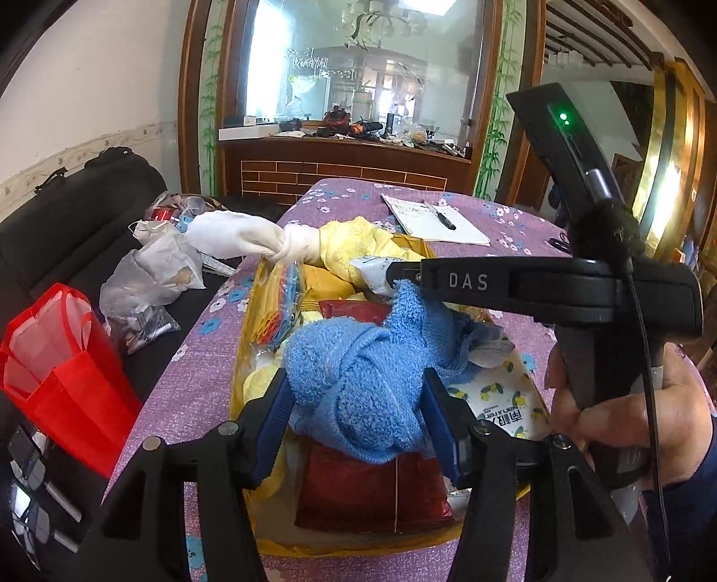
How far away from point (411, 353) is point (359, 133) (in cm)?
123.2

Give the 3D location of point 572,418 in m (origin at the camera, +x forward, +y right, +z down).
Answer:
(0.088, 0.098, 0.053)

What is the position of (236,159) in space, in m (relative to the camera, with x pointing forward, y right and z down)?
(1.112, -0.585, -0.686)

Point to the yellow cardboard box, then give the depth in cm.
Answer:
[244, 358], 16.7 cm

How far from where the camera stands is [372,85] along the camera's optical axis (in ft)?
3.35

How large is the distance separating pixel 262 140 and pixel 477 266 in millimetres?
1287

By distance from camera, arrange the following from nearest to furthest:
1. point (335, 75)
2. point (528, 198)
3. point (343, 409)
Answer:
point (343, 409), point (335, 75), point (528, 198)

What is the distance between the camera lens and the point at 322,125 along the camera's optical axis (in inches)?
43.18

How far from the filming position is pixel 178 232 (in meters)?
0.79

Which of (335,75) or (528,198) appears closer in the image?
(335,75)

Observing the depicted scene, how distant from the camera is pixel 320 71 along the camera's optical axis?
997mm

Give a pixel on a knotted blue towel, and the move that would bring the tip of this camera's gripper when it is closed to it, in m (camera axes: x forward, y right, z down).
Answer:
(359, 381), offset (-0.030, 0.001, -0.005)

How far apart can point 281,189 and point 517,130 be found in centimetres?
122.7

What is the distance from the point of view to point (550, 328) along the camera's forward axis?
0.29 m

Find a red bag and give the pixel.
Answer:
(58, 372)

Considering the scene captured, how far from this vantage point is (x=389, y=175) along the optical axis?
44.19 inches

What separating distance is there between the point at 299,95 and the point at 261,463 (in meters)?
1.52

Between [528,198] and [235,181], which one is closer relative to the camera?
[235,181]

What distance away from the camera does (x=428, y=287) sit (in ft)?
0.38

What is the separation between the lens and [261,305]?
192 mm

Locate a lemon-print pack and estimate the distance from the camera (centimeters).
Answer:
[498,399], 12.8 centimeters
